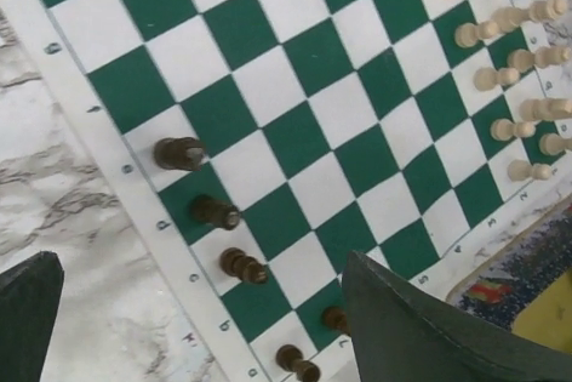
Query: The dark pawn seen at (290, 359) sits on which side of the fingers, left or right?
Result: Right, that's it.
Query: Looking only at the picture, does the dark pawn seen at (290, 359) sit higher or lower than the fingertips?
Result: In the picture, the dark pawn seen at (290, 359) appears lower than the fingertips.
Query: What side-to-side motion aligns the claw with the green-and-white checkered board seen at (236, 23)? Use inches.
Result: It's 0.6 inches right.
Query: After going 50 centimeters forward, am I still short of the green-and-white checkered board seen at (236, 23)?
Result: No.
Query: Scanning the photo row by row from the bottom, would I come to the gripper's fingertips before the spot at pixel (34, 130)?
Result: Yes.
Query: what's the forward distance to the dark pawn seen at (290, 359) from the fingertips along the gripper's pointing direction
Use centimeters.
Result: 5.3 centimeters along the approach axis.
